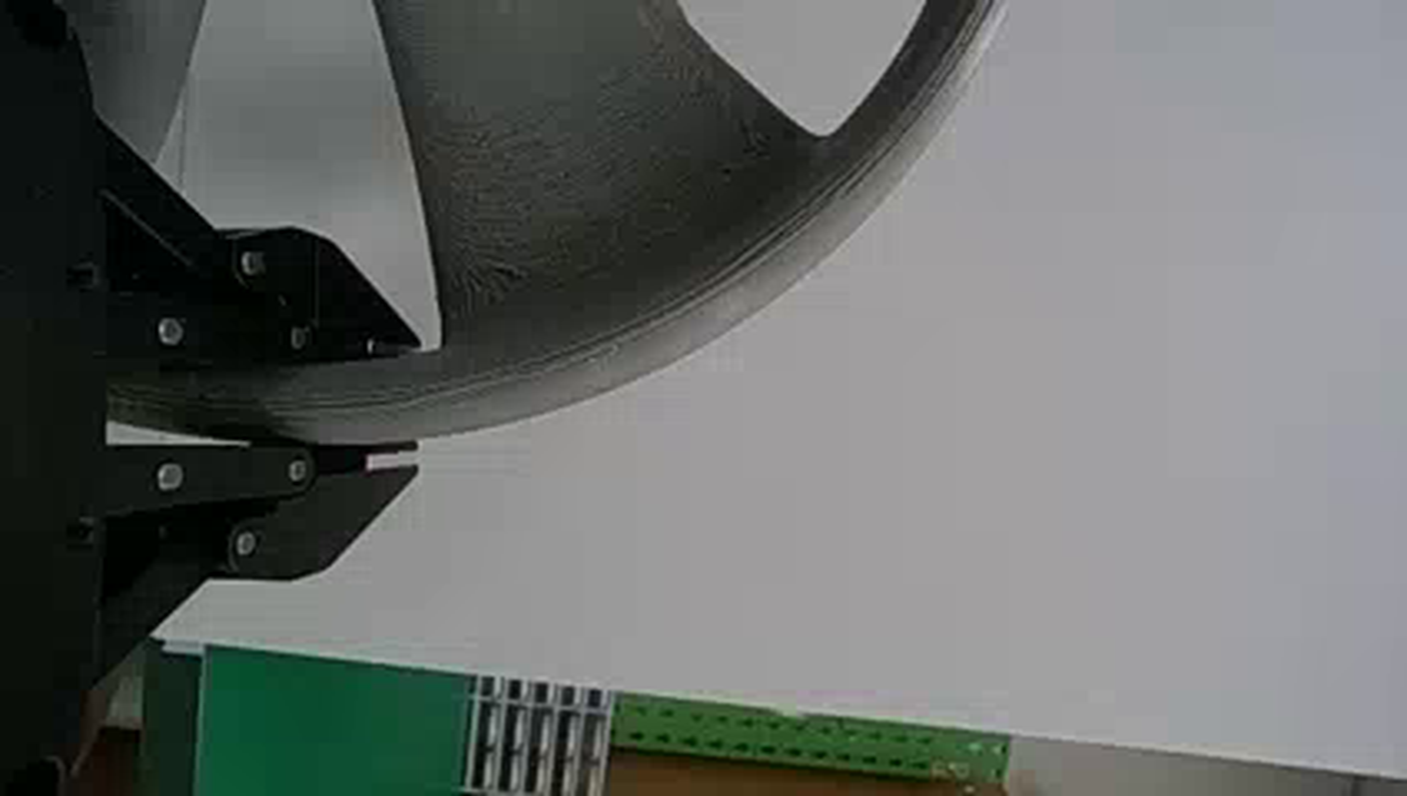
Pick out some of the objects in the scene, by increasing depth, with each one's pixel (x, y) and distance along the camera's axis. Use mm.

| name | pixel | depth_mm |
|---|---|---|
| metal grate | [525, 737] | 1127 |
| green perforated rail | [645, 724] | 1311 |

